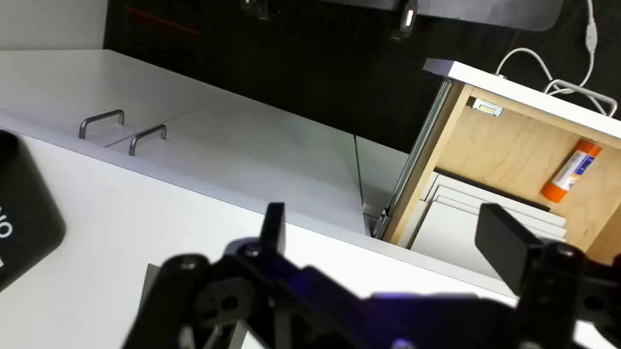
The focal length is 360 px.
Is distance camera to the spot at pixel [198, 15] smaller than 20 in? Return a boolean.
false

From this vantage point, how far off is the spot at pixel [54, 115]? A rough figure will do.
23 in

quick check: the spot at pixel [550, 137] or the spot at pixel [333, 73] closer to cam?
the spot at pixel [550, 137]

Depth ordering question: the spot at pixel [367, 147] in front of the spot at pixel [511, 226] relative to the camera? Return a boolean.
false

